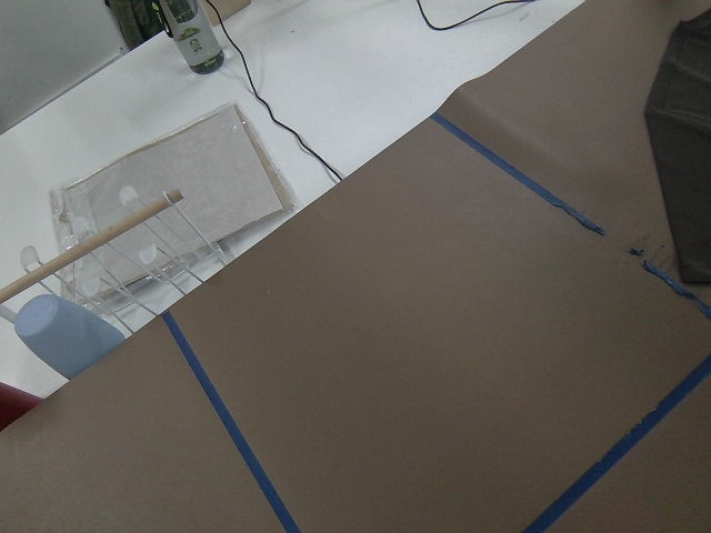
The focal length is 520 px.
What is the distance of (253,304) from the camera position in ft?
1.860

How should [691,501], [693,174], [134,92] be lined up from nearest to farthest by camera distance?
[691,501] → [693,174] → [134,92]

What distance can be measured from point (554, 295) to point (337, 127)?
18.11 inches

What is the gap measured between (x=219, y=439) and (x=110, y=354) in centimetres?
17.3

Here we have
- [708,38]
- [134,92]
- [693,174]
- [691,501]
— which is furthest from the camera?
[134,92]

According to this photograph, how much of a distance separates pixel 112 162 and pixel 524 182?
682 millimetres

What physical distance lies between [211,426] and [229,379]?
0.049 m

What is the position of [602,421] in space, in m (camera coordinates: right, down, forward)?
(0.208, 0.128, 0.436)

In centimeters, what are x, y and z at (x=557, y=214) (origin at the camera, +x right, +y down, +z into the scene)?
(21.1, -5.7, 54.2)

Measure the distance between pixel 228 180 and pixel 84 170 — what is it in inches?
11.30

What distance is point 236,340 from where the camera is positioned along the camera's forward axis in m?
0.550

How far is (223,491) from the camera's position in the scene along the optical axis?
47.5 cm

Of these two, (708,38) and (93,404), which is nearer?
(93,404)

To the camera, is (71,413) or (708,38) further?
(708,38)

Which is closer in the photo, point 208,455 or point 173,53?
point 208,455

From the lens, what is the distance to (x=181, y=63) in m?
0.986

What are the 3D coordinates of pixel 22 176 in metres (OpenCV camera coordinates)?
(-0.595, -0.167, 0.920)

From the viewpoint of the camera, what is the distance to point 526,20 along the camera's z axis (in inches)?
33.30

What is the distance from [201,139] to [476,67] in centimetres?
46.1

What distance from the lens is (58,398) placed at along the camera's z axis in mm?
560

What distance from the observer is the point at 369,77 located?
0.858m

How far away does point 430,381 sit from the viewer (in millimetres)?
484

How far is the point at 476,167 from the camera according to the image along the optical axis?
1.952 feet
